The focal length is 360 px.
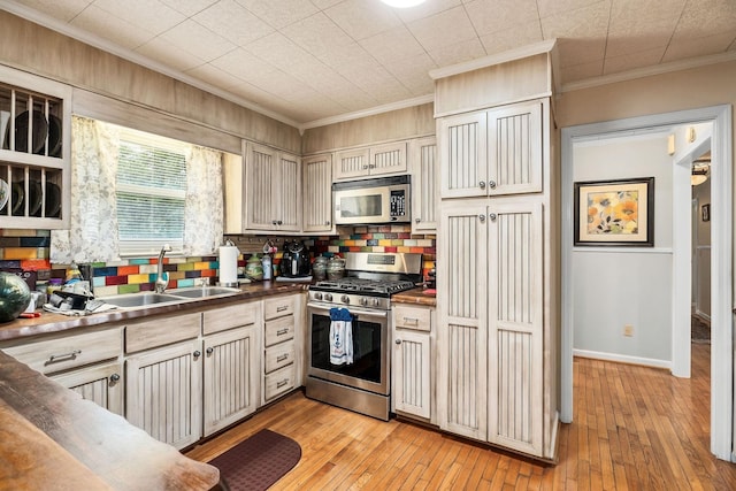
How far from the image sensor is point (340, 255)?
3605mm

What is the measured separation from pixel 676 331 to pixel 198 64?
4651mm

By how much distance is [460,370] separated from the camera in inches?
92.6

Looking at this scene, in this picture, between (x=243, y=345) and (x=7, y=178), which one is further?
(x=243, y=345)

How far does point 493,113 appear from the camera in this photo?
2.24 metres

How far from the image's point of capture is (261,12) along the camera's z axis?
5.91 ft

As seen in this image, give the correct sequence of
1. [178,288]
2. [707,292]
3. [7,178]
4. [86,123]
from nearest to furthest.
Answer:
[7,178], [86,123], [178,288], [707,292]

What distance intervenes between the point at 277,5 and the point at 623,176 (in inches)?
150

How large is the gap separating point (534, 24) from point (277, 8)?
1322 millimetres

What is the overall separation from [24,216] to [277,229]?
1675 millimetres

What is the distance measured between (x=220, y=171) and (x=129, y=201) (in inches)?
28.7

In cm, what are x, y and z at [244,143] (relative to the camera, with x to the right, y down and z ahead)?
(-100, -83, 292)

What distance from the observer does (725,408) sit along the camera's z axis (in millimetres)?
2170

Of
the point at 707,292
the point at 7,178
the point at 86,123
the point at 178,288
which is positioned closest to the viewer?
the point at 7,178

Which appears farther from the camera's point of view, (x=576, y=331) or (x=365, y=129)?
(x=576, y=331)

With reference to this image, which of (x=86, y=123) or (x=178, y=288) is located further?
(x=178, y=288)

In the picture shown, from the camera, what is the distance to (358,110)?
3145mm

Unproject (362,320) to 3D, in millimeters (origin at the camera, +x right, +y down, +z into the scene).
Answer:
(-39, 561, 2715)

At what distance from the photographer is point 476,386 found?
2293 mm

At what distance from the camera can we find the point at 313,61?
2.29 m

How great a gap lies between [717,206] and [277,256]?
11.0 feet

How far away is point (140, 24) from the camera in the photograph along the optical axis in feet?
6.24

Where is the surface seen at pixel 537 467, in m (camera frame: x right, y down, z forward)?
(0.98, 1.28, 2.09)
